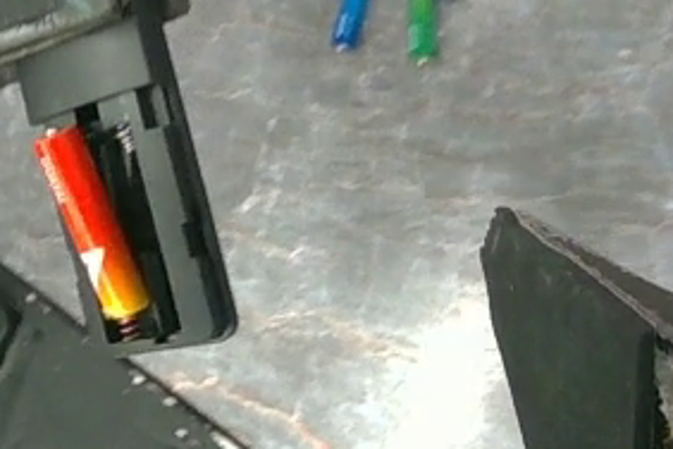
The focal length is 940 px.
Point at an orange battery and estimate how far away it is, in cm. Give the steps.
Pixel: (63, 154)
Endpoints: (55, 132), (135, 329)
Size in pixels = √((135 - 55)² + (329 - 132)²) = 213 px
Real size ≈ 4.6 cm
Depth = focal length × real size / size in pixels = 940 × 4.6 / 213 = 20.3 cm
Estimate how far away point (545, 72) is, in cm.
34.8
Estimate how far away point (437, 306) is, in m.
0.346
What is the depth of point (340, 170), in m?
0.382
